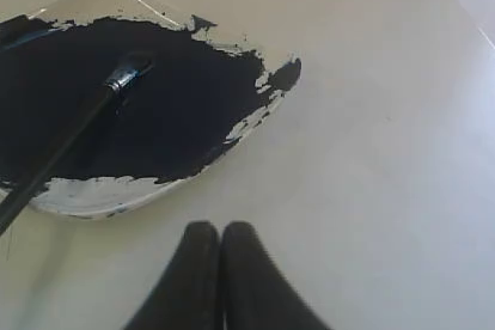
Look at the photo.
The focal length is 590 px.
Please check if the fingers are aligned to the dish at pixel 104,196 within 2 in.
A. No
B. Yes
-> A
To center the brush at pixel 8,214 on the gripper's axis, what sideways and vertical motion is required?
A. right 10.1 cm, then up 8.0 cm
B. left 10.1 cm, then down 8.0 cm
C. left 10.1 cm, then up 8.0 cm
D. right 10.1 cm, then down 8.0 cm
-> B
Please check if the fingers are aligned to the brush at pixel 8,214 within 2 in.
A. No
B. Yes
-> A
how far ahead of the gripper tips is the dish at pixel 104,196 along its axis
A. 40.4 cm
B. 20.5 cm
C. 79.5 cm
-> B
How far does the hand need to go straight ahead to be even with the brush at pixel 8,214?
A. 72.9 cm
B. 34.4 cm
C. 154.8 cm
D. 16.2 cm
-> D
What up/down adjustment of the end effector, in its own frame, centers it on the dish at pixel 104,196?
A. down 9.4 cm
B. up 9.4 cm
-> A
